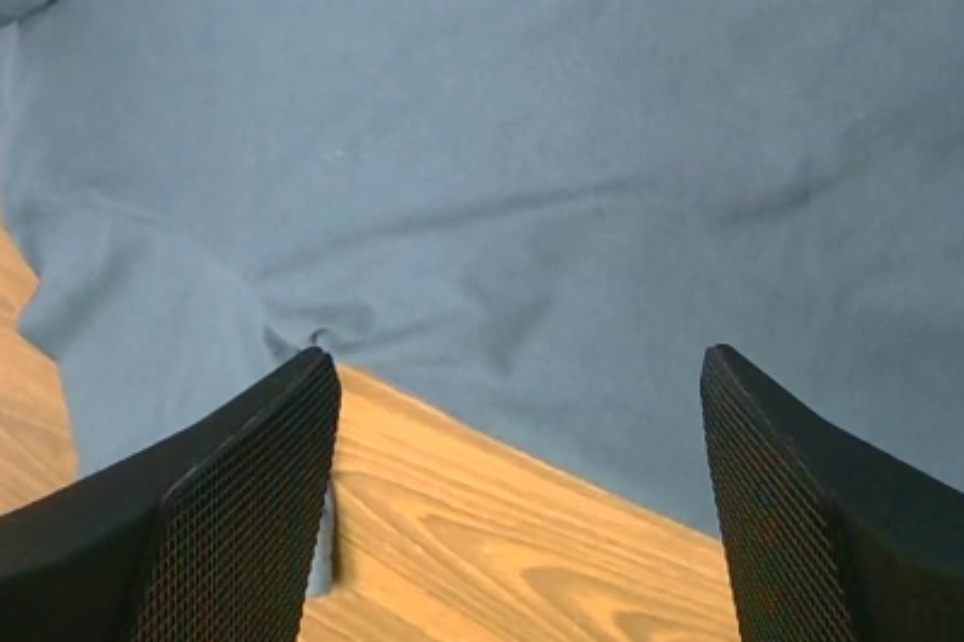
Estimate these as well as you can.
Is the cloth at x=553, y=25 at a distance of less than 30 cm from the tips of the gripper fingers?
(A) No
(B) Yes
B
